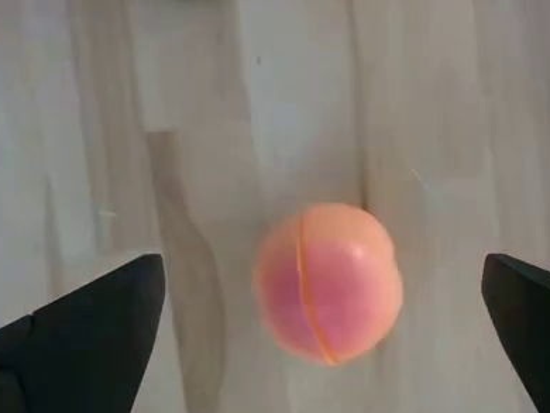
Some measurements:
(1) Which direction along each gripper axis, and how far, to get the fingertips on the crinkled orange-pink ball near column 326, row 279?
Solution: left: 1 mm; down: 17 mm; forward: 27 mm
